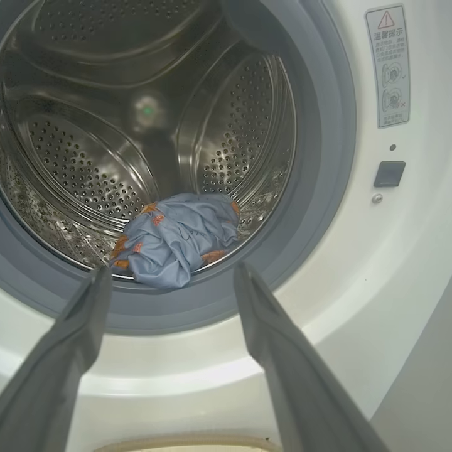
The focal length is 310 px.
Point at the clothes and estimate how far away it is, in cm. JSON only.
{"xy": [178, 238], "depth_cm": 36.1}
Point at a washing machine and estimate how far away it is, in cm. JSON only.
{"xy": [427, 263], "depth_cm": 27.7}
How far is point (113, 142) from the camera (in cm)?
54.7
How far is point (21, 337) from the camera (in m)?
0.300
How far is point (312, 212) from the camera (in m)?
0.260
